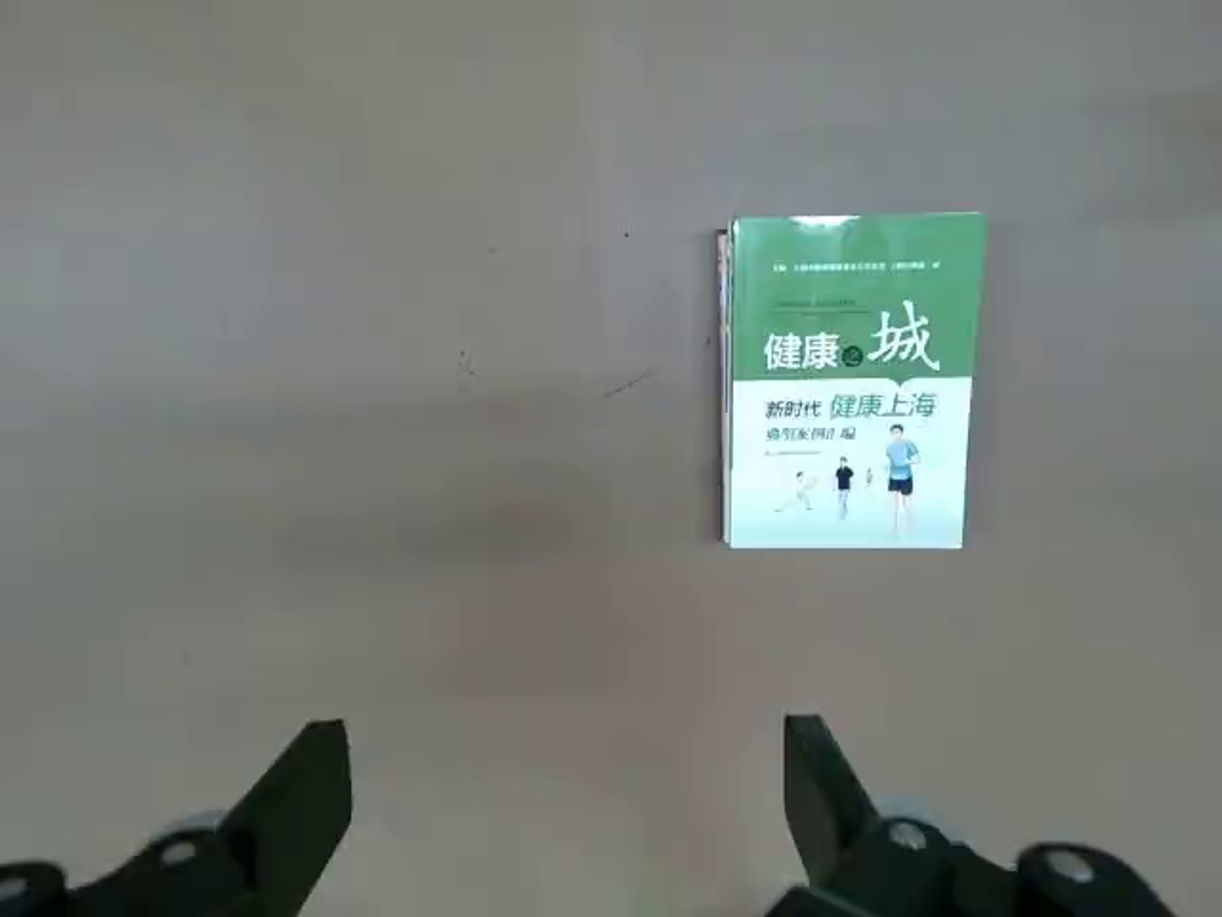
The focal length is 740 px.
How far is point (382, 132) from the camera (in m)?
0.547
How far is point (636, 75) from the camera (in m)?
0.533
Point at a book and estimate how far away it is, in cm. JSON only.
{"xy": [850, 314], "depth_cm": 51.9}
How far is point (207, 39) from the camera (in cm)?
53.7
